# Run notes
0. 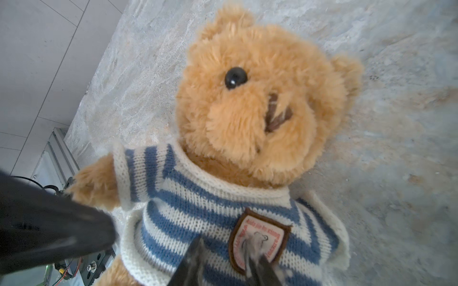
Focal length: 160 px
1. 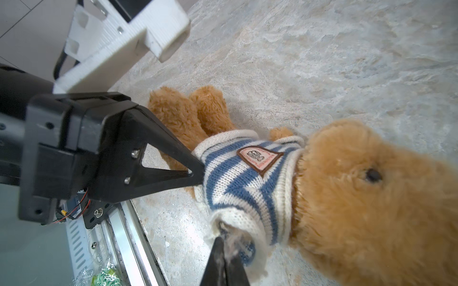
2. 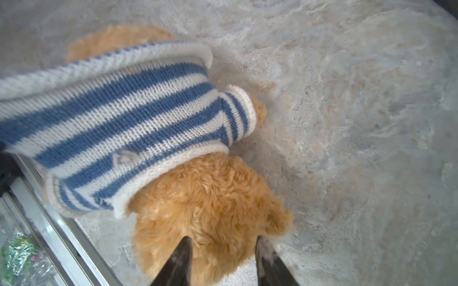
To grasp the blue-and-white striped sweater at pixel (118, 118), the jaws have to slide left.
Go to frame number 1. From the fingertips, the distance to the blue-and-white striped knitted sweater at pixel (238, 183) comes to 2 inches.
